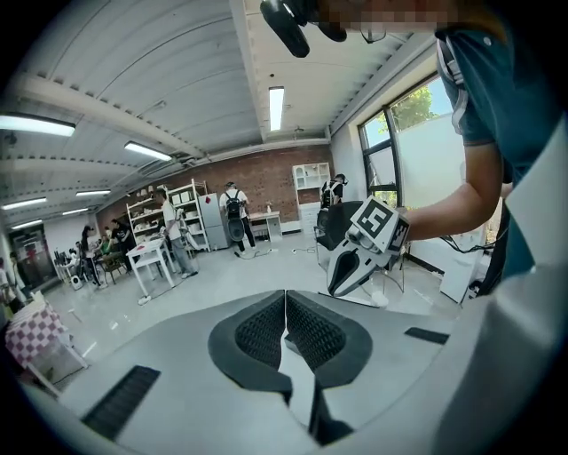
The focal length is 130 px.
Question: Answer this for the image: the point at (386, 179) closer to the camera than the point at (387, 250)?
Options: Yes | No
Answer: No

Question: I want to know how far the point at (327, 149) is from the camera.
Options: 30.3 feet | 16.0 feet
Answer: 16.0 feet

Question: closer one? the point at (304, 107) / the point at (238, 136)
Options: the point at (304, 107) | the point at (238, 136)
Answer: the point at (304, 107)

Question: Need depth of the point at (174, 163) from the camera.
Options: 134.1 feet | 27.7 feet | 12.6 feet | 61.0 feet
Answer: 12.6 feet

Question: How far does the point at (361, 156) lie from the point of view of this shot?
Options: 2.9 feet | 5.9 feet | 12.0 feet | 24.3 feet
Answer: 12.0 feet

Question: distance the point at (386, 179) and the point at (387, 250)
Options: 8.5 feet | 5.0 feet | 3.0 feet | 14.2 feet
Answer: 14.2 feet

